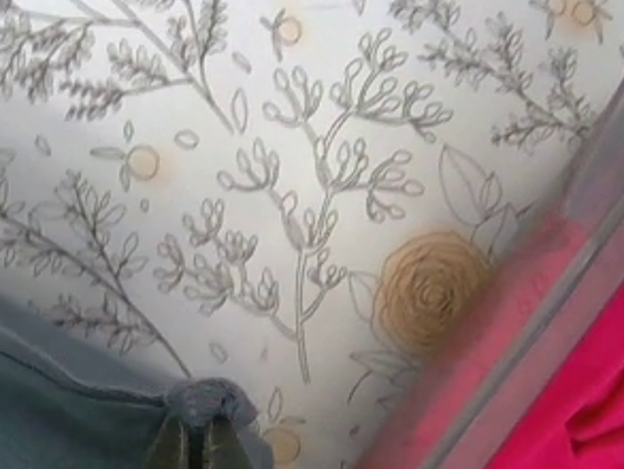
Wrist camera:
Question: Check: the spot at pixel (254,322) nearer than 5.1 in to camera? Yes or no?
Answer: no

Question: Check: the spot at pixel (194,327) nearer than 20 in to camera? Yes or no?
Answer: yes

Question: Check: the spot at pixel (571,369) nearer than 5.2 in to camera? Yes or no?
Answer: no

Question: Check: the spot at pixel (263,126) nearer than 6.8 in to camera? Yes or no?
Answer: no

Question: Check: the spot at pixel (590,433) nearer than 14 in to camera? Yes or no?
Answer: yes

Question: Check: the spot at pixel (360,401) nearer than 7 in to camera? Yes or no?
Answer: no

